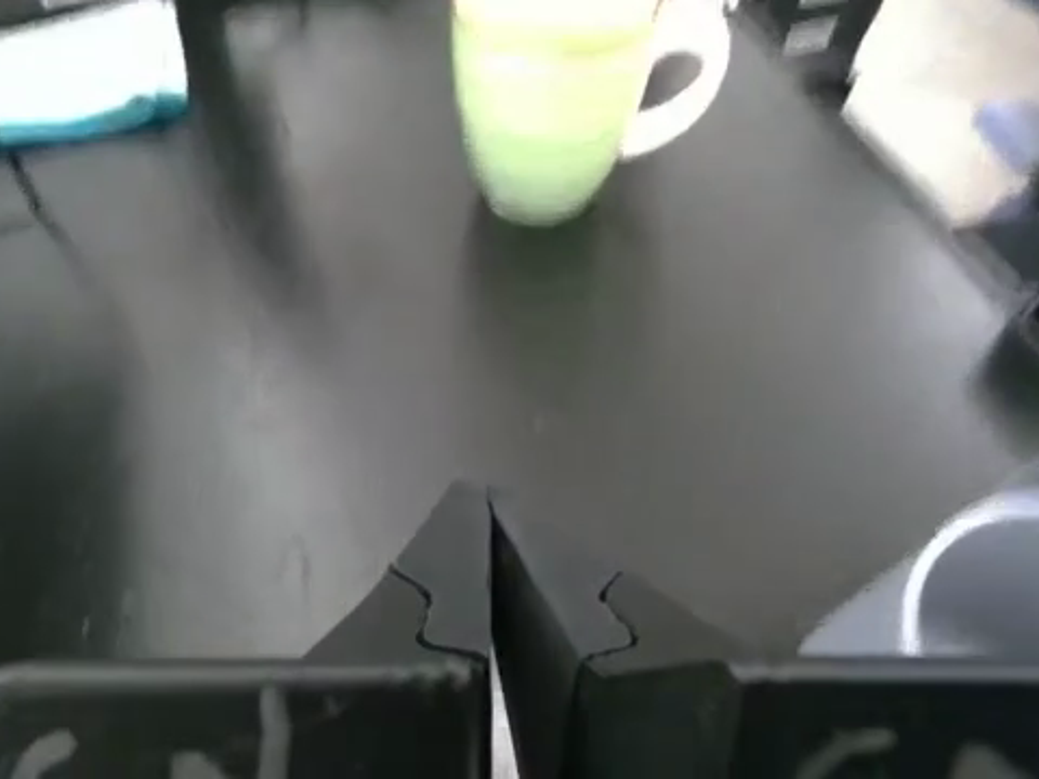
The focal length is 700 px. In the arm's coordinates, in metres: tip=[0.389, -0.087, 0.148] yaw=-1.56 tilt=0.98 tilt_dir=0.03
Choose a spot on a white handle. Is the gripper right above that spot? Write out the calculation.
White handle: at (648, 133)
Spot straight below the gripper: (469, 725)
Gap right in the picture ≈ 0.097 m
Gap up in the picture ≈ 0.251 m
Picture right, in the arm's axes = (cos(yaw), sin(yaw)) = (cos(-1.56), sin(-1.56)) = (0.011, -1.000)
Picture up, in the arm's axes = (-sin(yaw), cos(yaw)) = (1.000, 0.011)
Move = gap right · picture right + gap up · picture up = 0.097 · (0.011, -1.000) + 0.251 · (1.000, 0.011) = (0.252, -0.094) m
Target = tip + move = (0.389, -0.087) + (0.252, -0.094) = (0.641, -0.181) m
Length of the move = √(0.252² + (-0.094)²) = 0.269 m
Lined up (within 0.02 m)? 0.269 ≥ 0.02, so no
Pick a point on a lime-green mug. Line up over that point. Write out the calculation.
Lime-green mug: at (557, 57)
Spot straight below the gripper: (469, 725)
Gap right in the picture ≈ 0.042 m
Gap up in the picture ≈ 0.218 m
Picture right, in the arm's axes = (cos(yaw), sin(yaw)) = (cos(-1.56), sin(-1.56)) = (0.011, -1.000)
Picture up, in the arm's axes = (-sin(yaw), cos(yaw)) = (1.000, 0.011)
Move = gap right · picture right + gap up · picture up = 0.042 · (0.011, -1.000) + 0.218 · (1.000, 0.011) = (0.218, -0.040) m
Target = tip + move = (0.389, -0.087) + (0.218, -0.040) = (0.607, -0.127) m
Length of the move = √(0.218² + (-0.040)²) = 0.222 m
Already lined up (within 0.02 m)? 0.222 ≥ 0.02, so no
